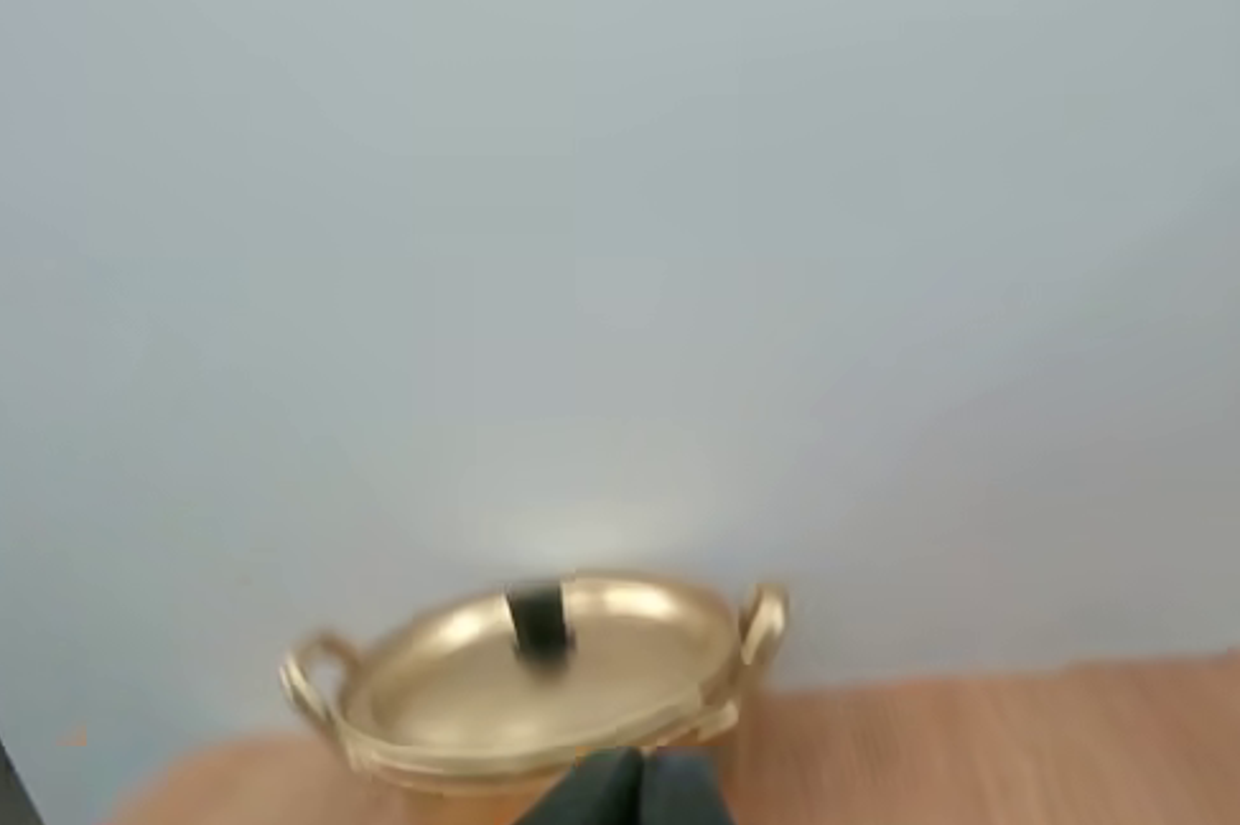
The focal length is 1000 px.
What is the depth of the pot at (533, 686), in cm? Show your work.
Physical span ≈ 16.7 cm
Edge pixels: (343, 758), (769, 656)
Span in pixels = sqrt((769 - 343)^2 + (758 - 656)^2) = 438 px
Distance from the camera = focal length * physical span / span in pixels = 1000 * 16.7 / 438 = 38.1 cm
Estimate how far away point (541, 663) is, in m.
0.414
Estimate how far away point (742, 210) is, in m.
0.434
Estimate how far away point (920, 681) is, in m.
0.512
